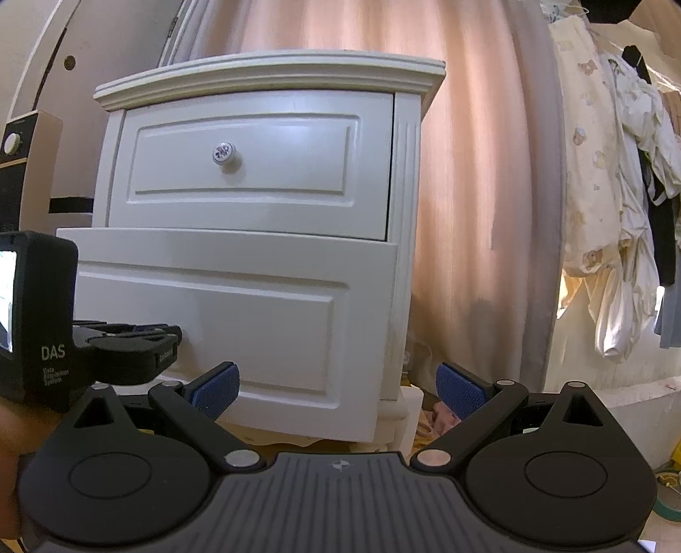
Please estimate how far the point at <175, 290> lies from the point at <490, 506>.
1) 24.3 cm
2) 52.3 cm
1
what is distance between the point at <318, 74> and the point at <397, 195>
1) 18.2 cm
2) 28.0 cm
1
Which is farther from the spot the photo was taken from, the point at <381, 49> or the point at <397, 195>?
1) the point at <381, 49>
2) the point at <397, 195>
1
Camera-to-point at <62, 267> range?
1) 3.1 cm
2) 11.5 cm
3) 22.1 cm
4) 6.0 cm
2
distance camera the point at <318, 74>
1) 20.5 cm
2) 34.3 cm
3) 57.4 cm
2
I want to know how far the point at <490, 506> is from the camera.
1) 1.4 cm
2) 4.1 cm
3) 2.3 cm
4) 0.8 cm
2
